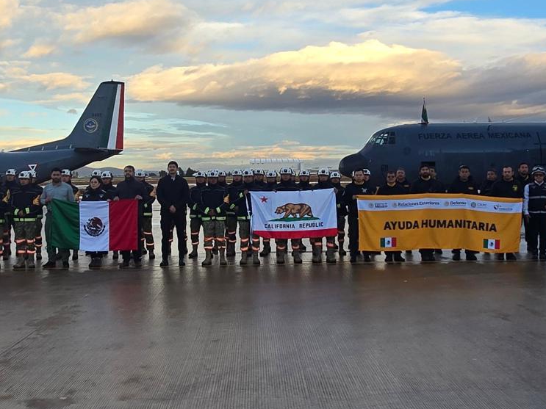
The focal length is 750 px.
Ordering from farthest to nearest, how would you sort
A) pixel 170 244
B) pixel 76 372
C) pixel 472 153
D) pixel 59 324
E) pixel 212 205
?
pixel 472 153 > pixel 170 244 > pixel 212 205 > pixel 59 324 > pixel 76 372

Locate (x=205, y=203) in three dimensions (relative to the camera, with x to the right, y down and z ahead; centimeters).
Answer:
(-119, -3, 1313)

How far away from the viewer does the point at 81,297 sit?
31.7 feet

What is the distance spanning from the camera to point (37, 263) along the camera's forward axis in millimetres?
13414

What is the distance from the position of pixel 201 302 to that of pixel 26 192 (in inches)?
215

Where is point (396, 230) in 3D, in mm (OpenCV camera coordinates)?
(2139, 442, 13105)

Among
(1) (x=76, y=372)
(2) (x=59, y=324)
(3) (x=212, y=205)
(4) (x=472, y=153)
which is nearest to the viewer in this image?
(1) (x=76, y=372)

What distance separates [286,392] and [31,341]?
2913mm

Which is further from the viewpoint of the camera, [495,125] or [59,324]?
[495,125]

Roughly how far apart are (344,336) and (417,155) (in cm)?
1783

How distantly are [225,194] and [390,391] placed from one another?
26.2ft

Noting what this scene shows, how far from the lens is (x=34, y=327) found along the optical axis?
774 centimetres

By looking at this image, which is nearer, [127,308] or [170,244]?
[127,308]

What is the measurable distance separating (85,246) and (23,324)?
16.7ft

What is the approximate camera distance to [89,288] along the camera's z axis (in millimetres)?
10409

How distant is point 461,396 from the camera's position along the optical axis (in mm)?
5292

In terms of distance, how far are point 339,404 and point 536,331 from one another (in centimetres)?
298

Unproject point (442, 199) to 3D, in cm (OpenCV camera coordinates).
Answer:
(297, -10, 1322)

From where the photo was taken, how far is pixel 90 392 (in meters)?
5.48

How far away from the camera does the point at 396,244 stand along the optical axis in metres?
13.0

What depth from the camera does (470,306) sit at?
8.65m

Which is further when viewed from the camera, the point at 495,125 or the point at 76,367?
the point at 495,125

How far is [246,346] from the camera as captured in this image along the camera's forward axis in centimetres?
683
